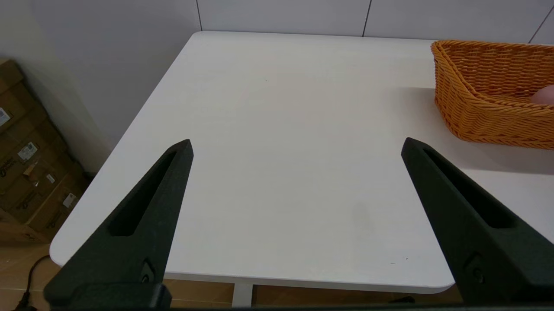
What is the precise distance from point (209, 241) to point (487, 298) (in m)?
0.257

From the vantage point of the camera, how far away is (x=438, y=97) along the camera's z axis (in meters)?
0.459

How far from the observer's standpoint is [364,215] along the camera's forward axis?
1.038ft

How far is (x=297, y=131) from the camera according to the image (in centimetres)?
41.4

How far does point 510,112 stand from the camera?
0.328m

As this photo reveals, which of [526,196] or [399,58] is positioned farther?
[399,58]

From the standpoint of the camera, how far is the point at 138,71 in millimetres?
756

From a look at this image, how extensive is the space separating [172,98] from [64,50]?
495 millimetres

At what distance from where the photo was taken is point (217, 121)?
0.426 metres

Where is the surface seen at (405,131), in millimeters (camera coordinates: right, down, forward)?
(188, -41, 423)

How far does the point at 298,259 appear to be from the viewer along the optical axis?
27.9cm

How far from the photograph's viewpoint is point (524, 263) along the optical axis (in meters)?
0.064

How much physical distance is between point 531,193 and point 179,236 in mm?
422

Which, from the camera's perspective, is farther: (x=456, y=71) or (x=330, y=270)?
(x=456, y=71)

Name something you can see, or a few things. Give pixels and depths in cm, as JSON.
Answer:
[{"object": "basket", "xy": [475, 112], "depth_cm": 35.6}]

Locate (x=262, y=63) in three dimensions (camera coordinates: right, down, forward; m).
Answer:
(-0.037, -0.192, 0.559)

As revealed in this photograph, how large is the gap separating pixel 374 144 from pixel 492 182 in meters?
0.154

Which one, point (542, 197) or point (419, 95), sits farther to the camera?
point (419, 95)
